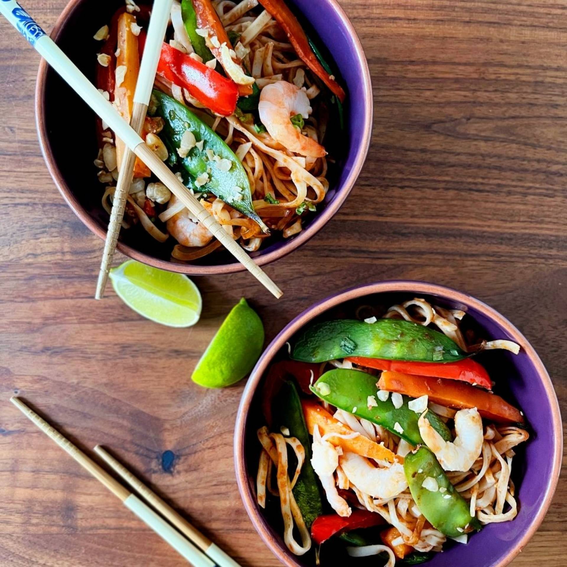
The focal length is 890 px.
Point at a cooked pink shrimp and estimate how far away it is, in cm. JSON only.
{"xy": [282, 114], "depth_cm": 38.5}
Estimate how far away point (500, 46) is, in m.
0.448
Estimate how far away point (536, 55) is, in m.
0.450
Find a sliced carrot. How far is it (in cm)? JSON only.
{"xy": [128, 84], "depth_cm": 38.5}
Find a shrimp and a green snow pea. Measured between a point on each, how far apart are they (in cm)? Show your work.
Shrimp: pixel (327, 470), depth ≈ 39.3 cm
Green snow pea: pixel (375, 342), depth ≈ 39.2 cm
Difference in the image plane ≈ 6.0 cm
Depth difference = 39.3 − 39.2 = 0.1 cm
Total distance = √(difference in the image plane² + depth difference²) = √(6.0² + 0.1²) = 6.0 cm
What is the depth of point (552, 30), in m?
0.448
